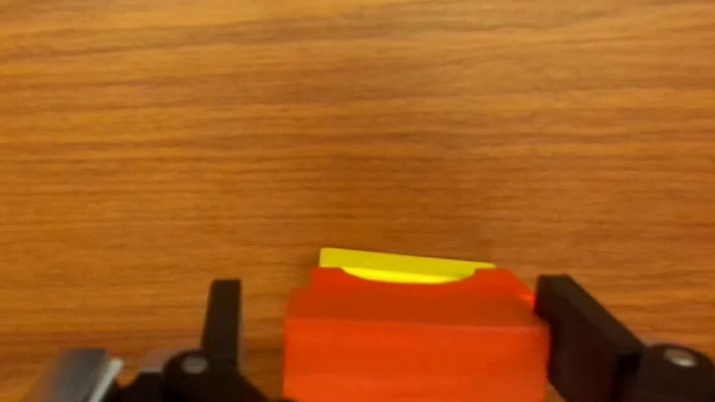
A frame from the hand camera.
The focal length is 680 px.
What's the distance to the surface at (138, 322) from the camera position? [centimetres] 25.1 centimetres
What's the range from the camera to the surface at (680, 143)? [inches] 9.8 inches
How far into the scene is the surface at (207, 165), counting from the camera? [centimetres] 24.4 centimetres
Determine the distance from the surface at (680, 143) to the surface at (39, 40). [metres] 0.228 metres
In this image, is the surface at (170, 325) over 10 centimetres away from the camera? yes
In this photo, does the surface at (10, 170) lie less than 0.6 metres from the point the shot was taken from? yes
